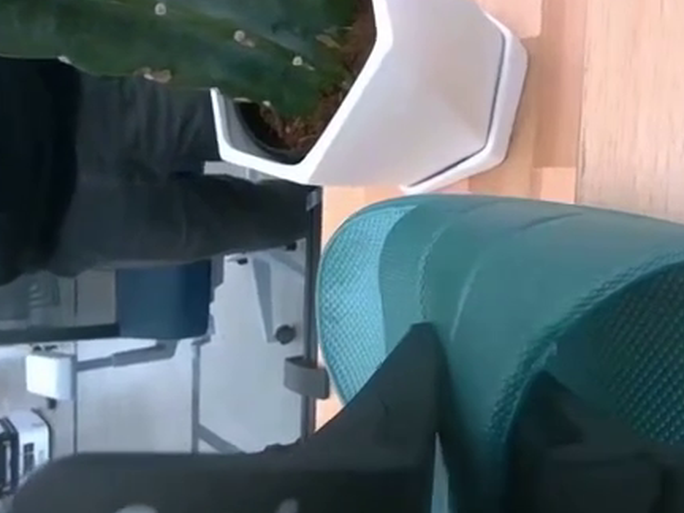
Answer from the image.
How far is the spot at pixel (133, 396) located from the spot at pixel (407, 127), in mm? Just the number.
3170
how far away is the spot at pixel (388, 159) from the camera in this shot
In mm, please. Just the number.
261
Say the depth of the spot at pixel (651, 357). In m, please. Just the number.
0.097
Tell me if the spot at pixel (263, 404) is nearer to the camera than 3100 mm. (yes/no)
Yes
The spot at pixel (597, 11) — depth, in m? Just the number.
0.129
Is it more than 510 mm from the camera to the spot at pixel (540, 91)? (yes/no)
No
